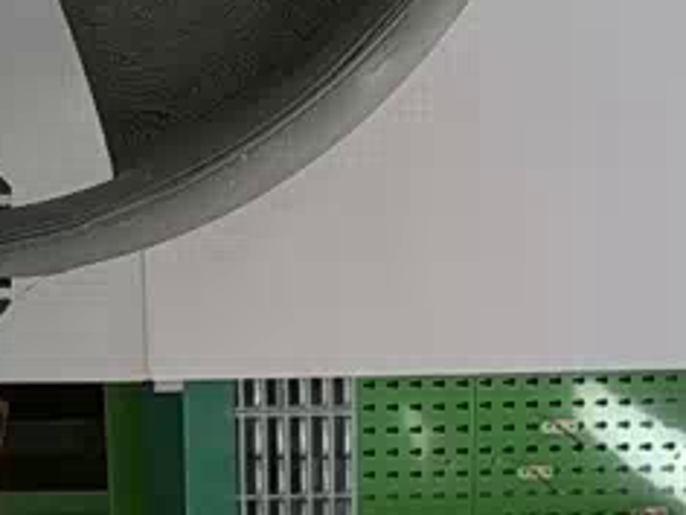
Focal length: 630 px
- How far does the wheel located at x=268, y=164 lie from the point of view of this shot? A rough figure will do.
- Roughly 12 cm from the viewpoint.
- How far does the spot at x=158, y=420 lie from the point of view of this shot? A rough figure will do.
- Roughly 43 cm from the viewpoint.
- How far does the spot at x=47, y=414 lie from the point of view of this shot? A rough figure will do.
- Roughly 121 cm from the viewpoint.
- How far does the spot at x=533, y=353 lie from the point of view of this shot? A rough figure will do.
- Roughly 45 cm from the viewpoint.
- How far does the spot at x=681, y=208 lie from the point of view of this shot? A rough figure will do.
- Roughly 45 cm from the viewpoint.
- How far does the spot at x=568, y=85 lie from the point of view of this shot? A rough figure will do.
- Roughly 44 cm from the viewpoint.
